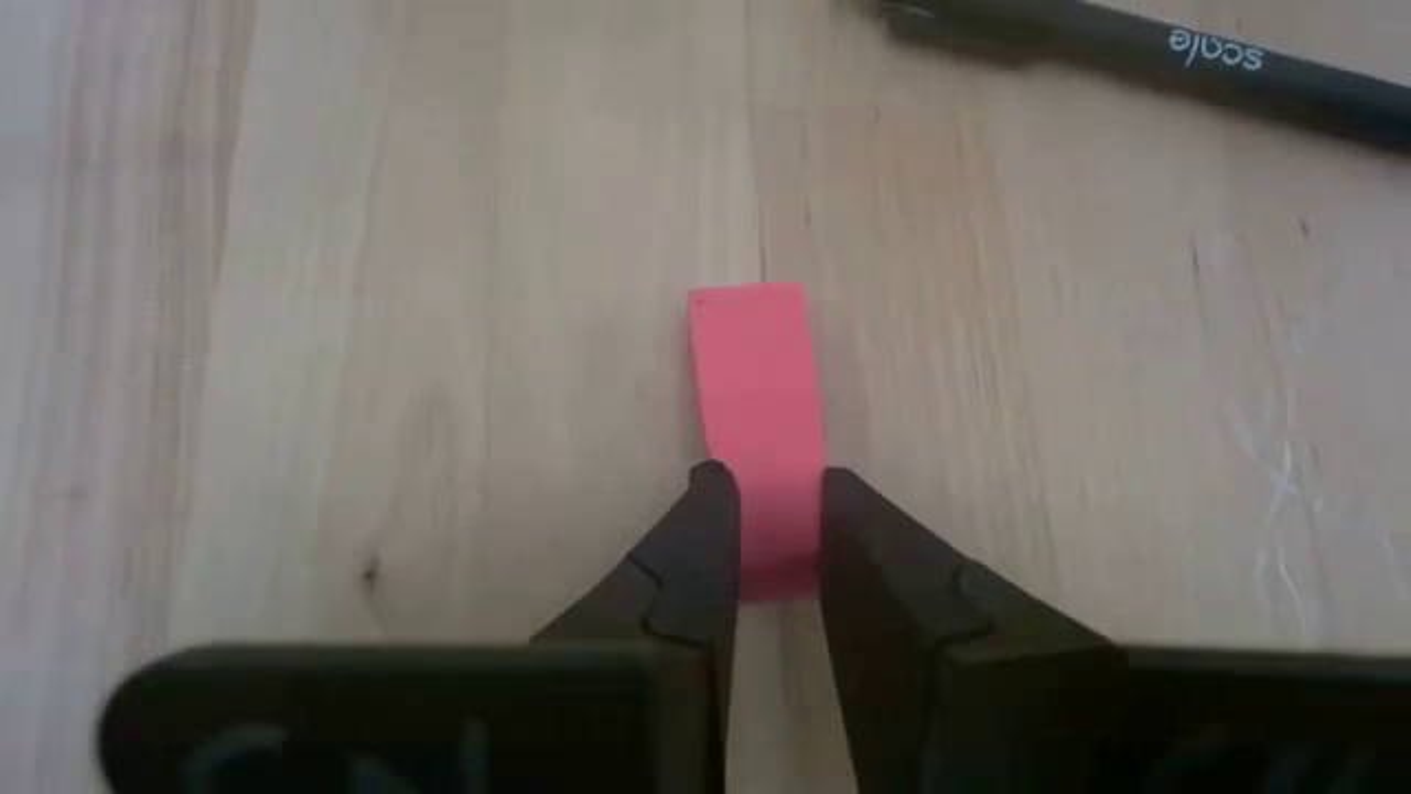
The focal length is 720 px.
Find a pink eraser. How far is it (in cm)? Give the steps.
Location: (752, 345)
Opposite edges: (742, 287), (789, 597)
Apparent size = sqrt((789 - 742)**2 + (597 - 287)**2) = 314 px
Physical size ~ 5.0 cm
Depth = focal length * physical size / apparent size = 720 * 5.0 / 314 = 11.5 cm
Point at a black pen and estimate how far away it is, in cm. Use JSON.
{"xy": [1169, 56], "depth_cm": 13.4}
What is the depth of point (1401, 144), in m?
0.140
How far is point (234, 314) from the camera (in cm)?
11.9
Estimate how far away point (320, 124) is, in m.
0.129
